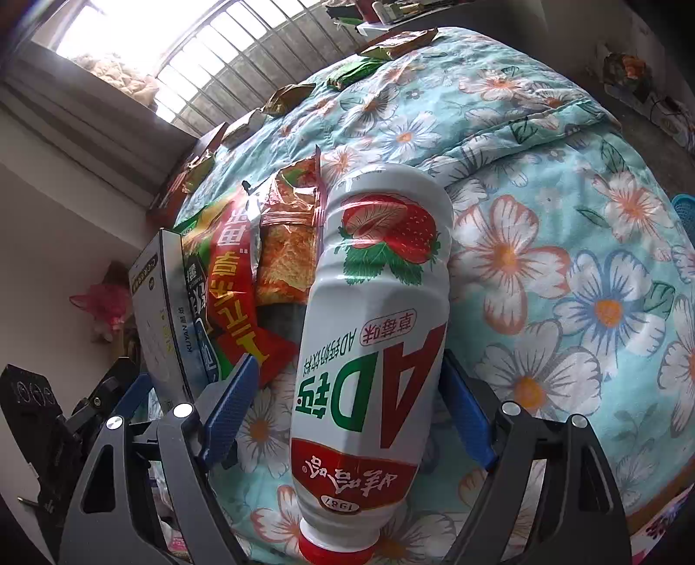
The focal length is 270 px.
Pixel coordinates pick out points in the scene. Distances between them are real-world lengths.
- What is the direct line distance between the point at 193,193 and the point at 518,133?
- 48.7 cm.
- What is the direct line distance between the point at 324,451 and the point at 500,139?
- 20.3 cm.
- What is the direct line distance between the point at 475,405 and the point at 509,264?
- 8.1 cm.
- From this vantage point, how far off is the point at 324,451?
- 8.4 cm.
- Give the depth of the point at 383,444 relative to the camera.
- 8.3 cm.
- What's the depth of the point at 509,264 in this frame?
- 12.2 cm.
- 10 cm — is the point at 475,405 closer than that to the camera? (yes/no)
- Yes.
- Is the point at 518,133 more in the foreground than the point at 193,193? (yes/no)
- Yes.
